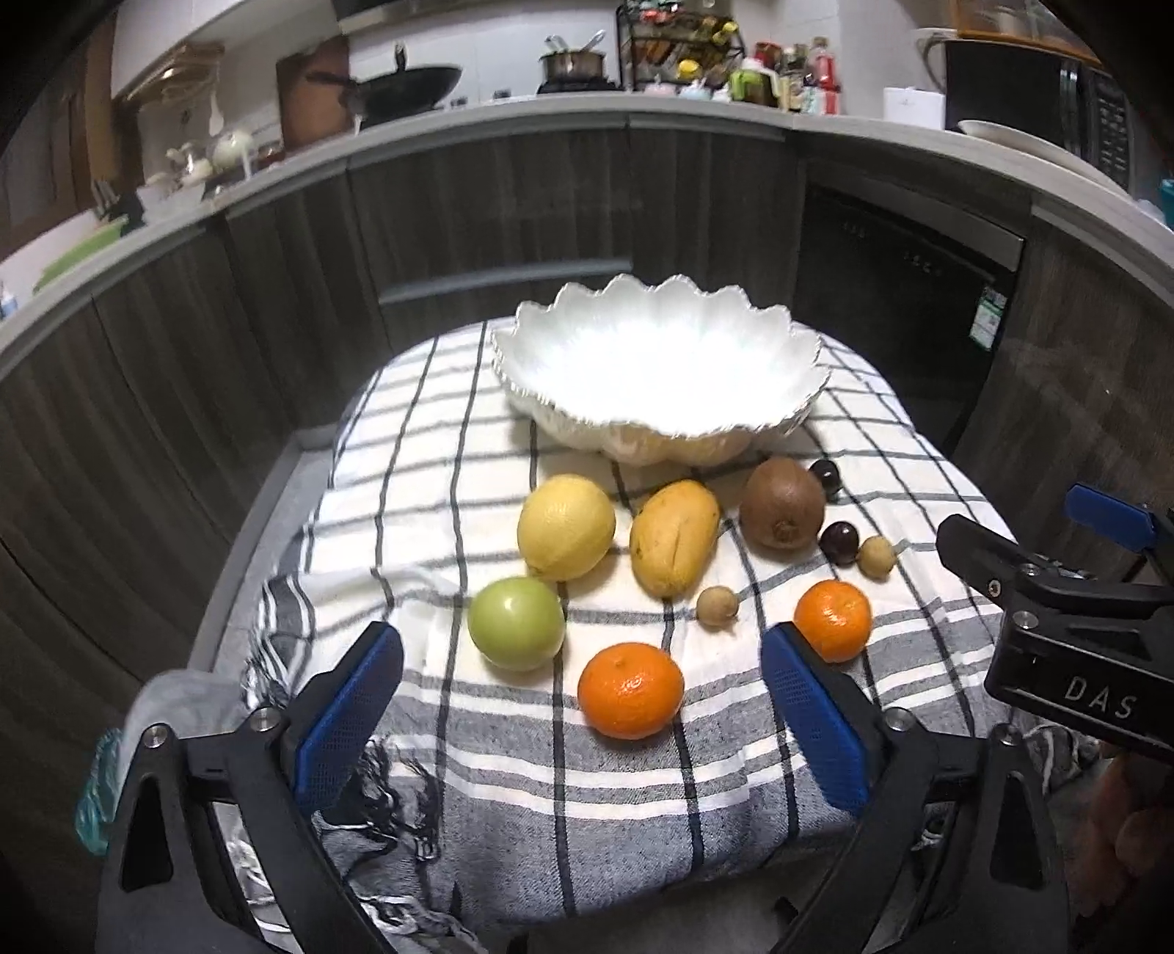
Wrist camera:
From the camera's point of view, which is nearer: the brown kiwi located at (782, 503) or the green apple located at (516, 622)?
the green apple
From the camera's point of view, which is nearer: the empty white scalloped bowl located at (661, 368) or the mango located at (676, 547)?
the mango
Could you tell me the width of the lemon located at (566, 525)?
55 millimeters
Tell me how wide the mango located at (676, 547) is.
50 millimeters
